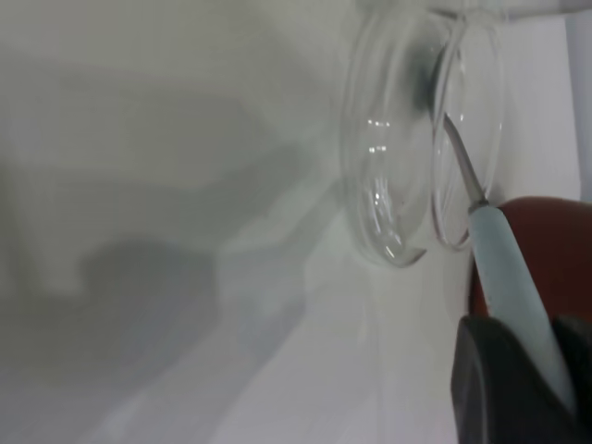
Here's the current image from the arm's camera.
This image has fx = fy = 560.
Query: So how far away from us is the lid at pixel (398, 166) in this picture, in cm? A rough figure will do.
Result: roughly 19 cm
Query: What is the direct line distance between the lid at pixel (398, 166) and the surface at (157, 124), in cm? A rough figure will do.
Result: roughly 11 cm
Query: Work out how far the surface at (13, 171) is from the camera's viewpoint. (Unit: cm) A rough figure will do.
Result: roughly 8 cm
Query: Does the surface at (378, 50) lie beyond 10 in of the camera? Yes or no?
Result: no
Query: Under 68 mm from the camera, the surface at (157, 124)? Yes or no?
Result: no
